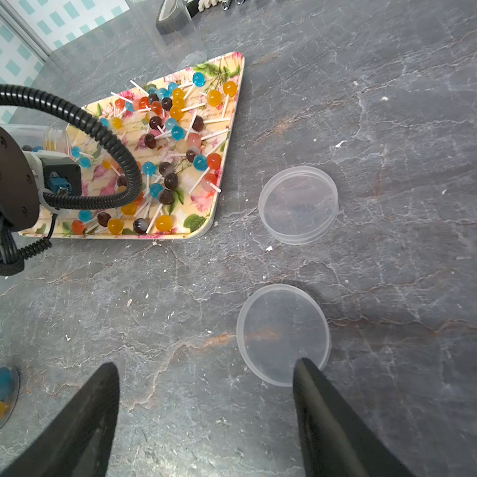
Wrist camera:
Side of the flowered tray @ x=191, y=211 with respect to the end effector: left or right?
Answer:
left
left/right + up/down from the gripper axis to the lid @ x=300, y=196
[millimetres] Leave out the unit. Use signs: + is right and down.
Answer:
[71, -21]
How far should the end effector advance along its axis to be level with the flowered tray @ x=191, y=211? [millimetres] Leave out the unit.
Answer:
165
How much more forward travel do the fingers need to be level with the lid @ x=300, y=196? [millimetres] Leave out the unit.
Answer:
127
